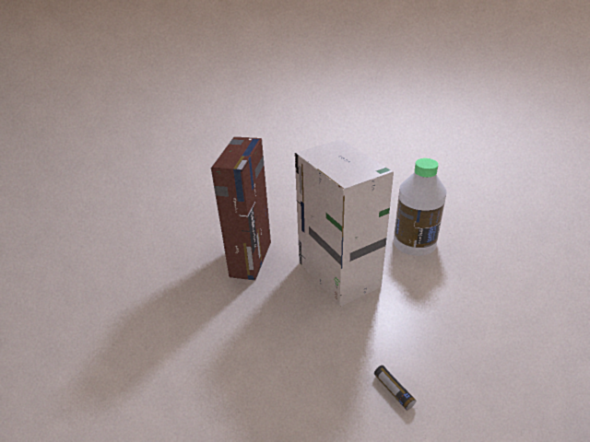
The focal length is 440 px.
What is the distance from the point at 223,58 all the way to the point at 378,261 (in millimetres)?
1189

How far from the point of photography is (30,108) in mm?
1200

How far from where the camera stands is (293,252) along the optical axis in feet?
2.179

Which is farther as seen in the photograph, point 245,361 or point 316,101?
point 316,101

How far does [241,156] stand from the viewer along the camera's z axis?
1.779ft

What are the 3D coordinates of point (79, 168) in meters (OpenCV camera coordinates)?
(-0.442, -0.109, 0.909)

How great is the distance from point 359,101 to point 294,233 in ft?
1.906

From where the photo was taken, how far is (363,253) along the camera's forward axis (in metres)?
0.541

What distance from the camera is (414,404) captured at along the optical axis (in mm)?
455

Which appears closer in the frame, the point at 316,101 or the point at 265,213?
the point at 265,213

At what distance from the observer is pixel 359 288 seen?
57.3 centimetres

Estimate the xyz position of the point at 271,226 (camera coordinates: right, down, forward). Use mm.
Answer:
(-38, 10, 719)

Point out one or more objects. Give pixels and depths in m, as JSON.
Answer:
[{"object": "box", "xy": [242, 205], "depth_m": 0.545}, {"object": "bottle", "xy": [419, 210], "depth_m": 0.602}, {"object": "battery", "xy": [395, 388], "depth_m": 0.460}]

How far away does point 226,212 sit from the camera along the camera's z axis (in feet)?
1.825

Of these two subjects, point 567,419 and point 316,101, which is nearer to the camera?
point 567,419

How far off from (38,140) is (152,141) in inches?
10.84

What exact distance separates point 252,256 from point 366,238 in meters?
0.158

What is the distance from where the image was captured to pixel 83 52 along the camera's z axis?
1.661 m
